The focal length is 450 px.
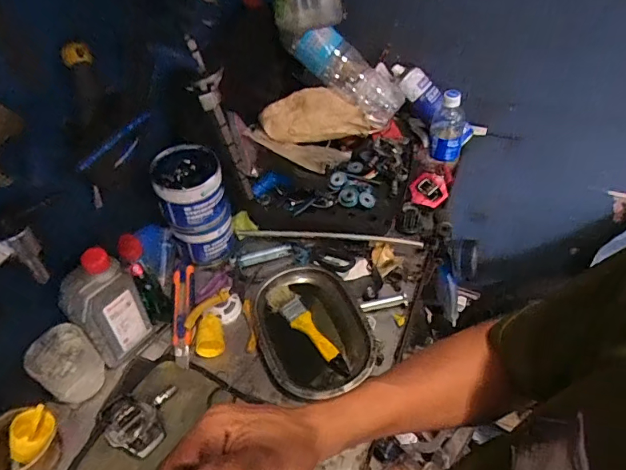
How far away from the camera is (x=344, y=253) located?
2.531ft

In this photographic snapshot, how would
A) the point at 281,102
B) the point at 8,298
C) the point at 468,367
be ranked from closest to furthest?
1. the point at 468,367
2. the point at 8,298
3. the point at 281,102

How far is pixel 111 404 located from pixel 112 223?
0.24m

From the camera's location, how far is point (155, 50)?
0.57m

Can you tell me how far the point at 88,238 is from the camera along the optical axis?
1.915 ft

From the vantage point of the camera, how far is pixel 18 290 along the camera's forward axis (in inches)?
22.15

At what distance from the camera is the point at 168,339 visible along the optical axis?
2.190 ft

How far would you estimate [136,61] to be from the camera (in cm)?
57.7

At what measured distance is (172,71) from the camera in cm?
60.1

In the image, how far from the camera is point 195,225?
0.71 metres

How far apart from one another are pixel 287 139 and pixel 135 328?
1.403 feet

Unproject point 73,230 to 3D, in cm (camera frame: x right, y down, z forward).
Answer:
(-30.0, -0.5, 56.8)

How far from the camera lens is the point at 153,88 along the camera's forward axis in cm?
61.0

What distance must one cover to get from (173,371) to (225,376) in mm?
73

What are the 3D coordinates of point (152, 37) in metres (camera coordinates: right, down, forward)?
(-0.201, -0.247, 0.565)

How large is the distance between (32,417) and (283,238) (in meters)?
0.44

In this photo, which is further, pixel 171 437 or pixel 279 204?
pixel 279 204

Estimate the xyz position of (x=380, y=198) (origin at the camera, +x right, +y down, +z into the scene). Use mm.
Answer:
(118, -64, 792)

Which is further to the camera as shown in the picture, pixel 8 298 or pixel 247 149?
pixel 247 149

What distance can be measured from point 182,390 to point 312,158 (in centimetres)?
44.8

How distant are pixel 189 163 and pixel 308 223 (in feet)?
0.74

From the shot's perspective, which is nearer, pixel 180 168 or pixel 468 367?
pixel 468 367

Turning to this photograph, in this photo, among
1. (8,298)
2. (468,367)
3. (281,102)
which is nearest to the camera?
(468,367)
